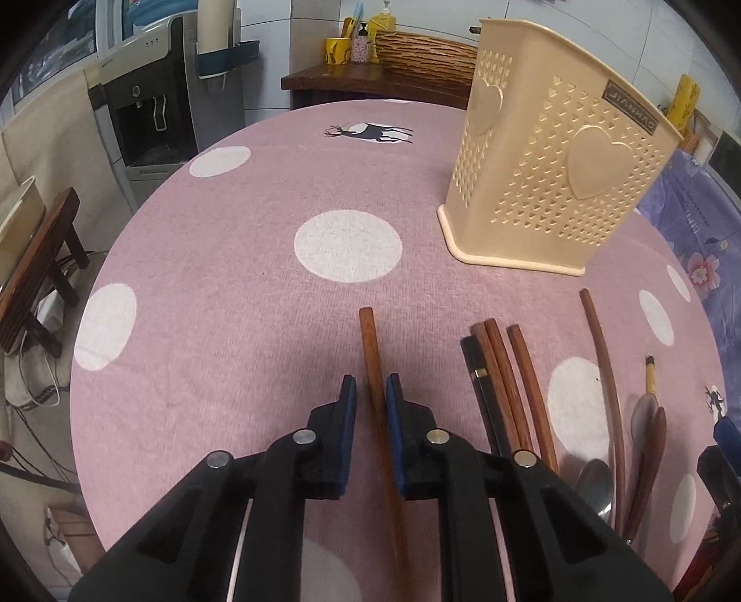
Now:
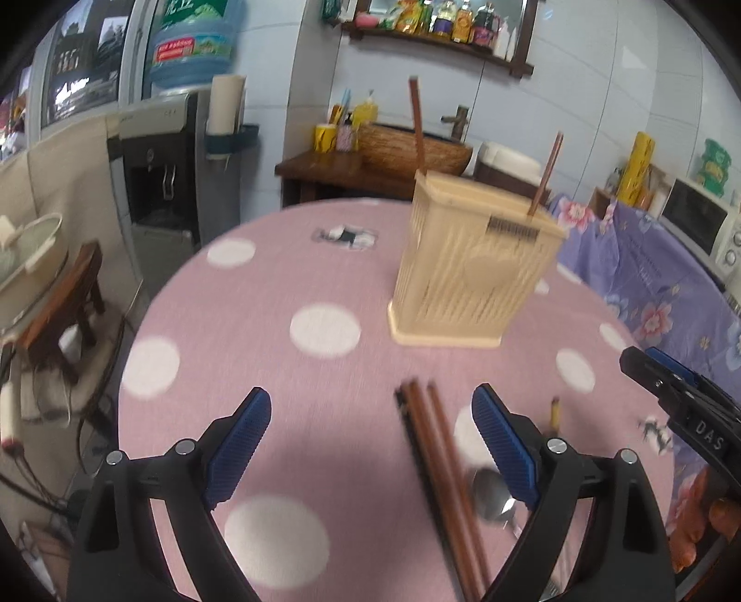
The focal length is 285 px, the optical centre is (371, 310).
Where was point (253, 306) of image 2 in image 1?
[241, 219]
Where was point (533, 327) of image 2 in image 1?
[611, 256]
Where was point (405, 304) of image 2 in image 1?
[474, 202]
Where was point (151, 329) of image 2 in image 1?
[110, 272]
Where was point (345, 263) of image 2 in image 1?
[372, 157]
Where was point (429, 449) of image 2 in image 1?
[517, 438]
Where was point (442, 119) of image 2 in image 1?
[471, 30]
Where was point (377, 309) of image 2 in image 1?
[423, 214]
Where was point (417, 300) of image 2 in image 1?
[495, 193]
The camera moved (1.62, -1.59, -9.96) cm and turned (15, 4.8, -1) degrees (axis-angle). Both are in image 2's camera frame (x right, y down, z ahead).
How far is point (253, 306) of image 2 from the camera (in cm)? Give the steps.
In image 1: (241, 219)
Lens distortion: too large to triangulate
Depth by eye ~ 29.4 cm
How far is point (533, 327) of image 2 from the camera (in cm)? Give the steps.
In image 1: (611, 256)
Lens distortion: too large to triangulate
Depth by eye ~ 35.3 cm
